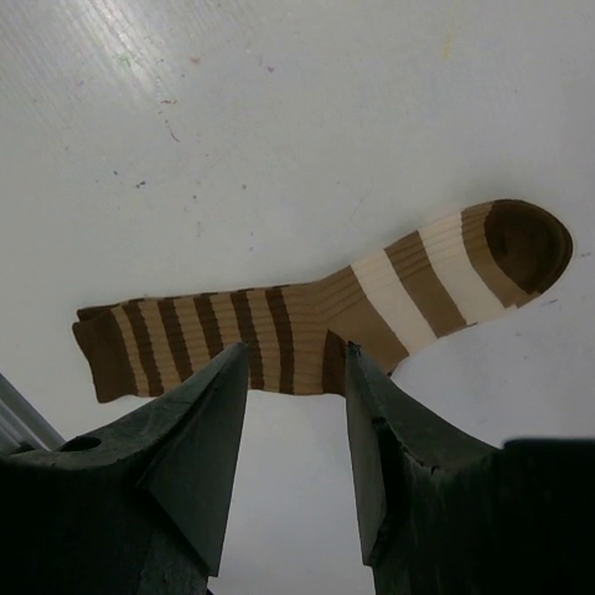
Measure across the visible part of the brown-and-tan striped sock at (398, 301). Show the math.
Real size ≈ 32.1 cm
Edge pixels: (95, 382), (569, 257)
Apparent size = √((569 − 95)² + (382 − 257)²) = 490 px
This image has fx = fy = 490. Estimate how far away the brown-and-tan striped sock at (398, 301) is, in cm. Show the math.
Distance = focal length × real size ÷ apparent size = 490 × 32.1 ÷ 490 = 32.1 cm
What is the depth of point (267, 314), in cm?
32.1
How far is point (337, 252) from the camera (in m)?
0.309
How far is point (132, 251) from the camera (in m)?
0.314
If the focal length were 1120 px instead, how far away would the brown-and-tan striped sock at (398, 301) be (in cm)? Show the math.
Distance = focal length × real size ÷ apparent size = 1120 × 32.1 ÷ 490 = 73.4 cm
